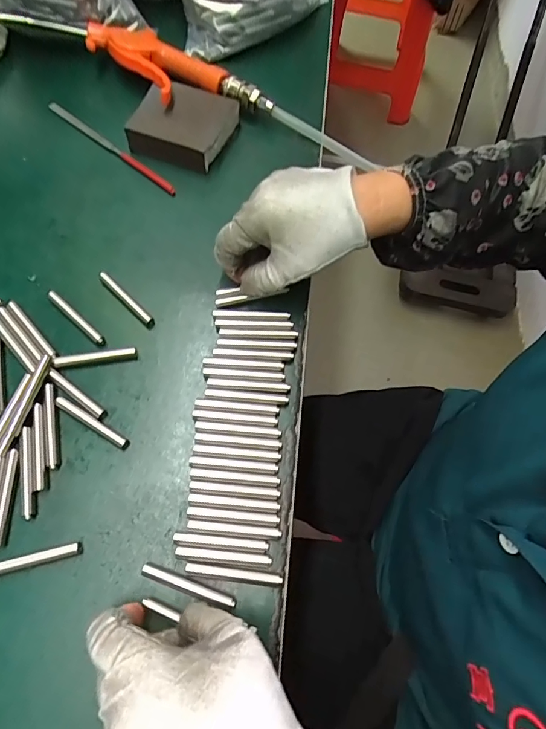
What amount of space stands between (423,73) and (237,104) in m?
1.70

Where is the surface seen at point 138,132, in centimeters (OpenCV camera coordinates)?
(-11.5, -19.9, 36.4)

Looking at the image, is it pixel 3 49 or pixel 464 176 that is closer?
pixel 464 176

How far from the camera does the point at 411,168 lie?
0.28 metres

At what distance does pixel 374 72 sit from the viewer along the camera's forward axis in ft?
4.58

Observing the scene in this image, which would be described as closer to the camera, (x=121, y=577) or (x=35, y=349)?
(x=121, y=577)

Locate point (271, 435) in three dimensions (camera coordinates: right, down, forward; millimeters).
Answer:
(-1, 48, 287)

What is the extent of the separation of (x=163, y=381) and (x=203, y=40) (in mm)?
363

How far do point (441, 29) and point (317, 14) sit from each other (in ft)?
5.96

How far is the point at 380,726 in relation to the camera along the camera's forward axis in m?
0.33

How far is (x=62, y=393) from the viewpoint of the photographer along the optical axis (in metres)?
0.29

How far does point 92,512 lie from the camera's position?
0.887 ft

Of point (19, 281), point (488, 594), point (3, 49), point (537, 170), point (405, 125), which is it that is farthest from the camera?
point (405, 125)

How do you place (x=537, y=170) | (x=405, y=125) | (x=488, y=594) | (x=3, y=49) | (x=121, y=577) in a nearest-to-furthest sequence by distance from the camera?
1. (x=488, y=594)
2. (x=121, y=577)
3. (x=537, y=170)
4. (x=3, y=49)
5. (x=405, y=125)

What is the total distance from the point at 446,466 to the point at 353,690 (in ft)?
0.67

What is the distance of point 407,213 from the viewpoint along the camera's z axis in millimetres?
277

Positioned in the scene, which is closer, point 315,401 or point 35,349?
point 35,349

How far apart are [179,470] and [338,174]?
0.727 ft

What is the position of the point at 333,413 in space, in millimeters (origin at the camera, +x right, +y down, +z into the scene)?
(63, 50, 438)

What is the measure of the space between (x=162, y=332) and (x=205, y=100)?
21.6cm

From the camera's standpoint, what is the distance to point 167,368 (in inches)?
12.19

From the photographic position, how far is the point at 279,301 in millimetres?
325

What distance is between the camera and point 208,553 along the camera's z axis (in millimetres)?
259
